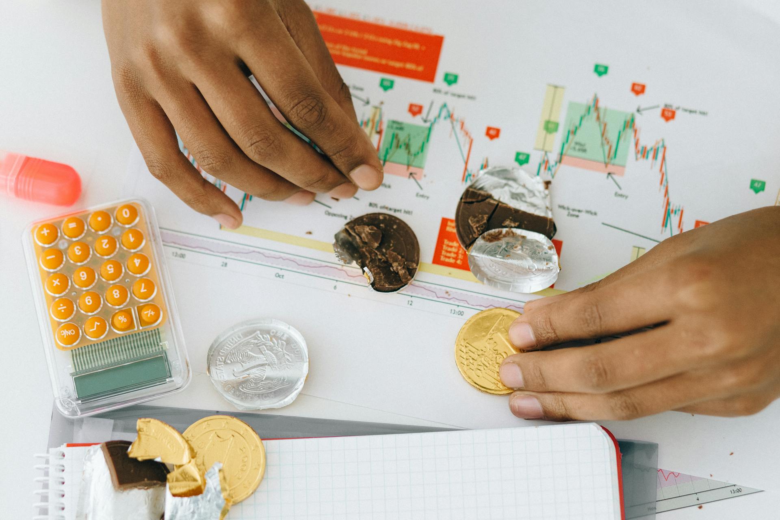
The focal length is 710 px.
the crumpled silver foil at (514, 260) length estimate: 0.042 m.
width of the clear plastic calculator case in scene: 0.062 m.
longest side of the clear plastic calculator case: 0.090 m.
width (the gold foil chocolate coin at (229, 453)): 0.037 m.
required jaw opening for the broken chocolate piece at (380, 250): 0.039 m.
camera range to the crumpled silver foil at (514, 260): 0.326 m.
